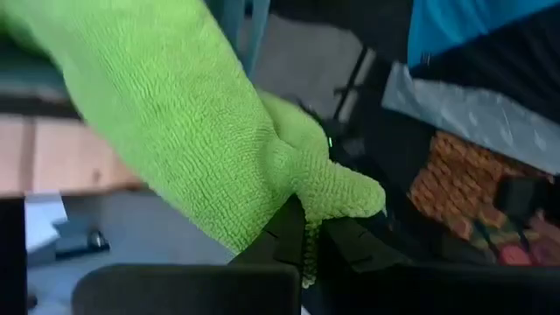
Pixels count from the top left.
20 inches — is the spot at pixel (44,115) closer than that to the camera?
Yes.
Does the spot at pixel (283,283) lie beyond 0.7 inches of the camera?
Yes.
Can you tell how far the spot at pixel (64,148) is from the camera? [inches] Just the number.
14.8
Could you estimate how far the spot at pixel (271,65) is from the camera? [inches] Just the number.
62.2
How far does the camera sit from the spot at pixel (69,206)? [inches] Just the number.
16.9
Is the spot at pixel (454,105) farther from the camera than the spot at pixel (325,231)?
Yes.
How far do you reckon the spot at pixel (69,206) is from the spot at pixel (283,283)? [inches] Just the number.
20.2
